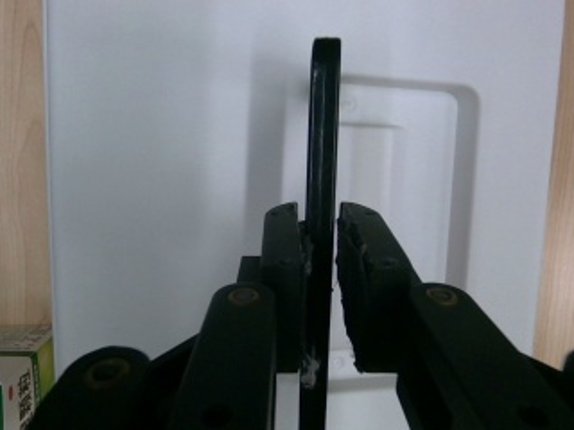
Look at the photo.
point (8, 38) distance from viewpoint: 23.7 centimetres
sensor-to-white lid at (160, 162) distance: 14.4 centimetres
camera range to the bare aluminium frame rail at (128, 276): not in frame
